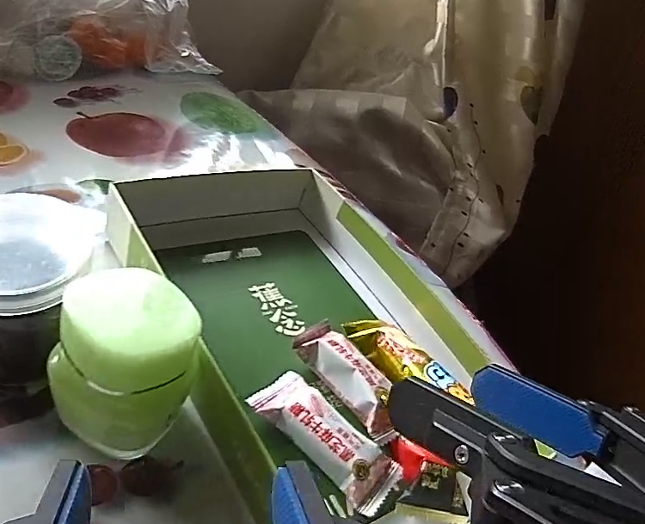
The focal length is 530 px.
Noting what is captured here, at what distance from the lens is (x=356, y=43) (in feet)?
2.475

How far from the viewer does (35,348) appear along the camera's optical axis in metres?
0.195

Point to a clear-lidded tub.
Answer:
(14,280)

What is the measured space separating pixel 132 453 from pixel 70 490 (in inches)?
4.30

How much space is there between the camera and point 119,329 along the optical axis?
0.556ft

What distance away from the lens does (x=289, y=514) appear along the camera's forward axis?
10.0 centimetres

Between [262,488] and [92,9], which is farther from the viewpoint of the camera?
[92,9]

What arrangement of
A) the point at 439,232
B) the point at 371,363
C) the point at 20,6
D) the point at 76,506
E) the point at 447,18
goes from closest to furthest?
the point at 76,506, the point at 371,363, the point at 20,6, the point at 447,18, the point at 439,232

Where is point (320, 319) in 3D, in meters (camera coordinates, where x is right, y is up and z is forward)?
(-0.001, -0.033, 0.304)

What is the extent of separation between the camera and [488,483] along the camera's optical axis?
0.115 m

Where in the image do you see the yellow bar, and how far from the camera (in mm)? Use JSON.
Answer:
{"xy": [396, 354], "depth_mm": 274}

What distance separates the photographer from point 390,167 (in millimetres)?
702

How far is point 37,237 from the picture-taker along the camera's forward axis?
0.195 meters

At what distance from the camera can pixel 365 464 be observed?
0.218 meters

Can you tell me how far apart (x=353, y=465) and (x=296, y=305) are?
0.370ft

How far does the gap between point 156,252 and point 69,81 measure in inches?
11.23

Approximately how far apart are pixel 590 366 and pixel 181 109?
826 mm

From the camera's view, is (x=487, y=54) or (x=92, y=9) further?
(x=487, y=54)

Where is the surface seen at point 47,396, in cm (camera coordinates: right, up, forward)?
(-11.9, -5.8, 20.4)
